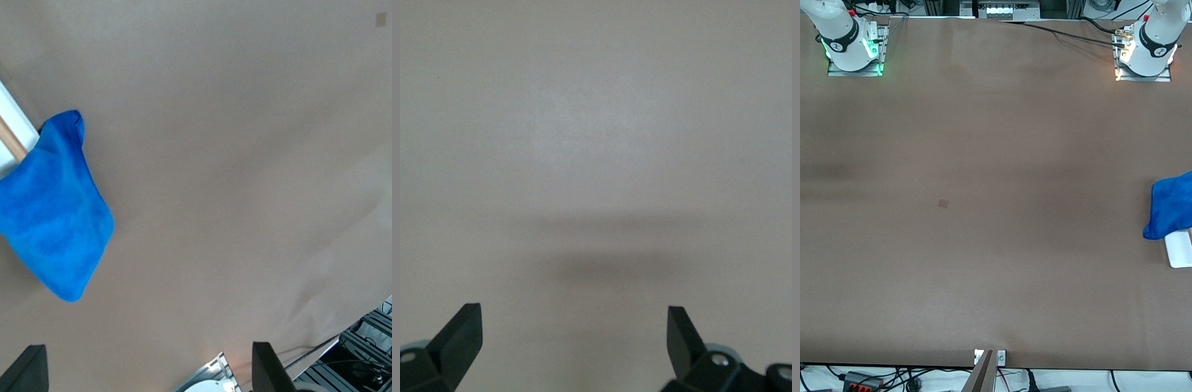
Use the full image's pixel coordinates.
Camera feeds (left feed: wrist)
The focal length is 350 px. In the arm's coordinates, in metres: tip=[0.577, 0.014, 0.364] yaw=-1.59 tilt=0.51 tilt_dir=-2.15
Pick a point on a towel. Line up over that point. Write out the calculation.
Towel: at (46, 220)
Where the gripper would land: (64, 206)
Error right in the image: about -0.022 m
Error up in the image: about -0.007 m
Image right, in the arm's axes = (cos(yaw), sin(yaw)) = (cos(-1.59), sin(-1.59)) = (-0.019, -1.000)
Image up, in the arm's axes = (-sin(yaw), cos(yaw)) = (1.000, -0.019)
Move = error right * image right + error up * image up = -0.022 * (-0.019, -1.000) + (-0.007) * (1.000, -0.019) = (-0.007, 0.022) m
New position = tip + move = (0.577, 0.014) + (-0.007, 0.022) = (0.570, 0.036) m
Distance to move = sqrt((-0.007)^2 + 0.022^2) = 0.023 m
Already lined up (within 0.02 m)? 0.023 >= 0.02, so no
